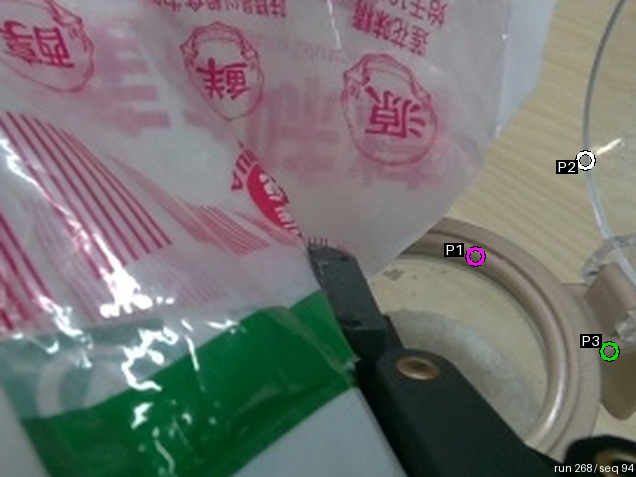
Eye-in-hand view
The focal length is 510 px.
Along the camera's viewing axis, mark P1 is 14 cm out.
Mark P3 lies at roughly 12 cm from the camera.
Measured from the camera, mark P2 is 12 cm away.
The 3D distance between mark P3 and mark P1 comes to 4 cm.
